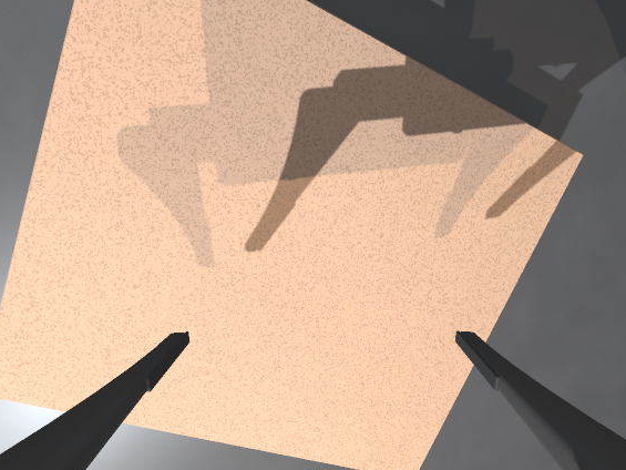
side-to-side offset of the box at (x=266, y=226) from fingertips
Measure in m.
Roughly 0.024 m to the left.

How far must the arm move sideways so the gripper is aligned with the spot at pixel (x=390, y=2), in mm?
My estimate is 37 mm to the right.

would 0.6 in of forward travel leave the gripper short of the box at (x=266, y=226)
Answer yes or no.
yes

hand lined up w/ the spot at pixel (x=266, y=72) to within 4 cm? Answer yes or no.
no

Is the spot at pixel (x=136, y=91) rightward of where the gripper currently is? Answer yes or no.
no

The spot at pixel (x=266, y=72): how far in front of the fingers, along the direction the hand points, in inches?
Close to 1.5 in.

